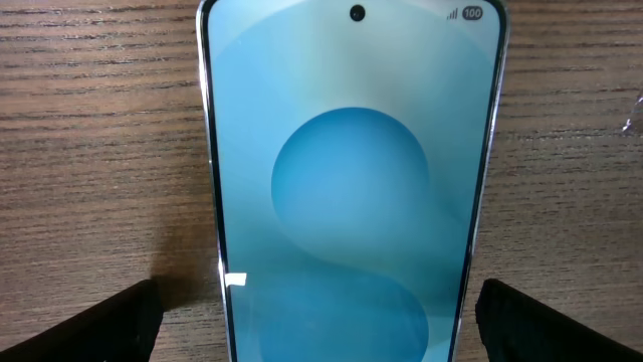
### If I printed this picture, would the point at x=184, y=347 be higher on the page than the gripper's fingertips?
no

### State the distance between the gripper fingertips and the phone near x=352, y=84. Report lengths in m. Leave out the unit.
0.060

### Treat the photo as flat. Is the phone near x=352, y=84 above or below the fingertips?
above

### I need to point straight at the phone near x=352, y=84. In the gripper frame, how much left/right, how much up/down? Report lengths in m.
0.008 right; 0.059 up

